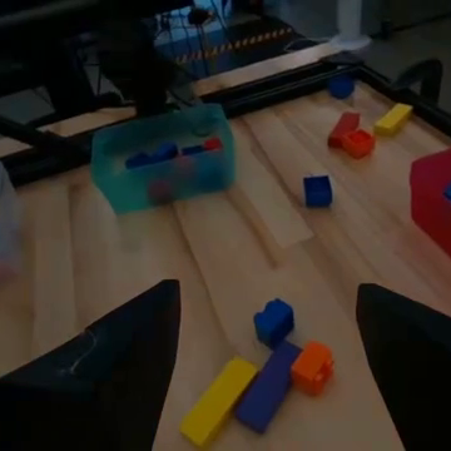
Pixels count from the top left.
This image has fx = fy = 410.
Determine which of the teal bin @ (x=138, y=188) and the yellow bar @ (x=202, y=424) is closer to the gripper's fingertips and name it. yellow bar
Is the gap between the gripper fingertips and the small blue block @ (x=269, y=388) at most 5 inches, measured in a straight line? no
